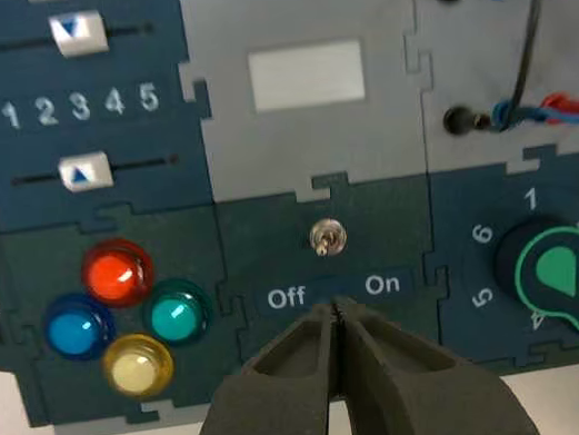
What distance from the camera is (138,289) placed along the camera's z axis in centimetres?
22.5

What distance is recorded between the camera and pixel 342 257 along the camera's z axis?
0.231 m

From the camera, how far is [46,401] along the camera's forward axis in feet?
0.785

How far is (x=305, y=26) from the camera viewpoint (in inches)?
8.36

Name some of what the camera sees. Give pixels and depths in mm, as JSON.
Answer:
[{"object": "green knob", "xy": [556, 272], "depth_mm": 213}]

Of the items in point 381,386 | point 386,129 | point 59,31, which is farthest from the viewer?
point 386,129

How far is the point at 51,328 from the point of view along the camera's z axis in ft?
0.735

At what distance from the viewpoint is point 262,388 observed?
0.081m

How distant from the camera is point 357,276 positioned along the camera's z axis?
0.233 meters

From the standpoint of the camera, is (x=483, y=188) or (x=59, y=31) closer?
(x=59, y=31)

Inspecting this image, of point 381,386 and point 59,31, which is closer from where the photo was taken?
point 381,386

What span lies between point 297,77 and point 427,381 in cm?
16.3

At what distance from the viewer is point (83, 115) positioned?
0.707ft

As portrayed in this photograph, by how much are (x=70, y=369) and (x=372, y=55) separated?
0.208 m

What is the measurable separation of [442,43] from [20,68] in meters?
0.184

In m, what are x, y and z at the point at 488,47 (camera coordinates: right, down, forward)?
(0.089, -0.076, 0.215)

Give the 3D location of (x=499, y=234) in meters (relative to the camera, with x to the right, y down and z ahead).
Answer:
(0.102, 0.008, 0.231)

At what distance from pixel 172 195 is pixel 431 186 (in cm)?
12.1
